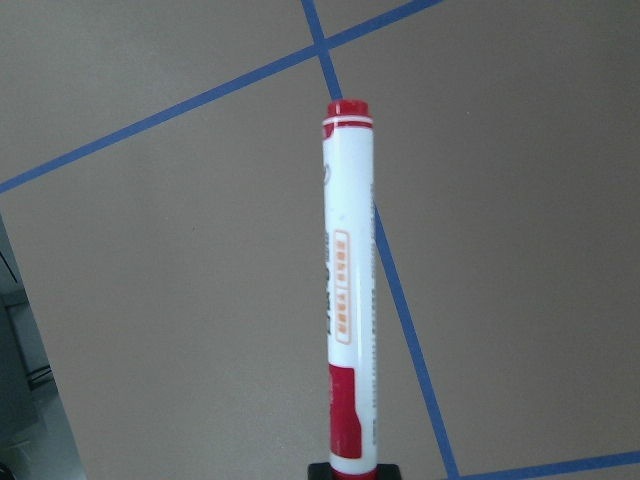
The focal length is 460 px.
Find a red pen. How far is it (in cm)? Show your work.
Pixel: (346, 301)
Endpoints: (328, 290), (374, 289)
Size in pixels = √((374 − 328)² + (290 − 289)²) = 46 px
Real size ≈ 1.3 cm
Distance from the camera = focal length × real size / size in pixels = 460 × 1.3 / 46 = 13.0 cm
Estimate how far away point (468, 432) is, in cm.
40.6
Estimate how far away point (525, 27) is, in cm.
35.9
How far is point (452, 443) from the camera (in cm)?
41.1
